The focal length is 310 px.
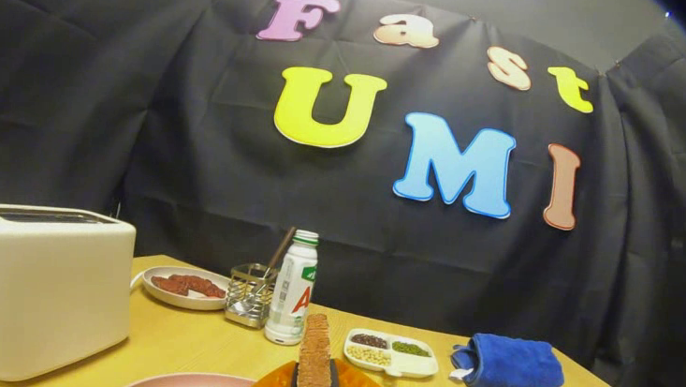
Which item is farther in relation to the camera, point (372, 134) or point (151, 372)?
point (372, 134)

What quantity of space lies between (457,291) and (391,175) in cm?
40.3

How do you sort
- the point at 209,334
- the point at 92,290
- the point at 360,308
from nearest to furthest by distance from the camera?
the point at 92,290
the point at 209,334
the point at 360,308

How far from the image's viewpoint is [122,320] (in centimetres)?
26.3

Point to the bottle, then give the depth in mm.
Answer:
[292, 291], 437 mm

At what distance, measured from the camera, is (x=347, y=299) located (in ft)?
2.515

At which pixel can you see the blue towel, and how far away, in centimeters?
(510,364), 35.7 centimeters

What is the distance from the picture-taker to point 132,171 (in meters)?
0.853

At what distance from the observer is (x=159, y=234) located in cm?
81.6

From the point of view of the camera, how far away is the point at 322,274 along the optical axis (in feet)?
2.562

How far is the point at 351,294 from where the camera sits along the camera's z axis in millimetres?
768

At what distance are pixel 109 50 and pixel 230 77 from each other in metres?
0.432

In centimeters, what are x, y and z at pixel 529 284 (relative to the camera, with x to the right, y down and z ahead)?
(55.9, 27.7, 74.8)

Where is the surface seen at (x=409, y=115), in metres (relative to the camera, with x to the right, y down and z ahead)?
(0.192, -0.261, 0.849)

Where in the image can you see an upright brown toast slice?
(314, 353)

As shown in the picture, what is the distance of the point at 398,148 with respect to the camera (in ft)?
2.736

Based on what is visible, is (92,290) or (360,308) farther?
(360,308)

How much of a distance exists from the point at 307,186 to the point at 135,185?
58.2 centimetres

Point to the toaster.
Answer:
(37, 291)

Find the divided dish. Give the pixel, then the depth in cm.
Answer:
(391, 354), 43.1 cm

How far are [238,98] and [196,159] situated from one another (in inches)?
9.93

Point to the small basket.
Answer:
(250,295)

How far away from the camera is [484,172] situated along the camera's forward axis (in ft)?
2.661
